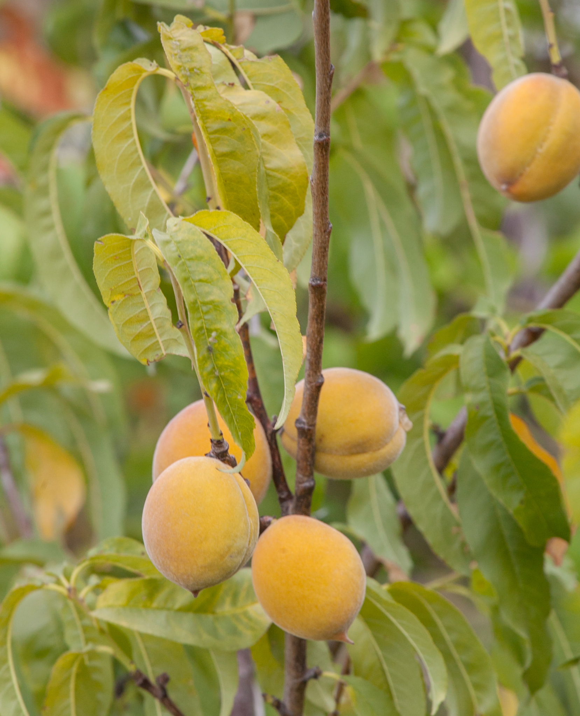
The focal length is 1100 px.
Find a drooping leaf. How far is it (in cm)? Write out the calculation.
Location: (508, 568)
Endpoints: (463, 452), (543, 682)
Span in the image = sqrt((543 - 463)^2 + (682 - 452)^2) = 244 px
Real span ≈ 12.8 cm
Distance = focal length * real span / span in the image = 1100 * 12.8 / 244 = 57.7 cm
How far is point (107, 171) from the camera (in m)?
0.519
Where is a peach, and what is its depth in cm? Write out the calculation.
Location: (199, 523)
Endpoints: (198, 591), (199, 457)
Span in the image = sqrt((199 - 198)^2 + (591 - 457)^2) = 134 px
Real span ≈ 5.6 cm
Distance = focal length * real span / span in the image = 1100 * 5.6 / 134 = 46.0 cm
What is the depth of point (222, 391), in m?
0.444
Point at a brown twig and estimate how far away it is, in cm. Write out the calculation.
Location: (261, 414)
Endpoints: (233, 286), (287, 513)
Span in the image = sqrt((287 - 233)^2 + (513 - 286)^2) = 233 px
Real span ≈ 10.9 cm
Distance = focal length * real span / span in the image = 1100 * 10.9 / 233 = 51.5 cm
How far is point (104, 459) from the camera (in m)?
0.824
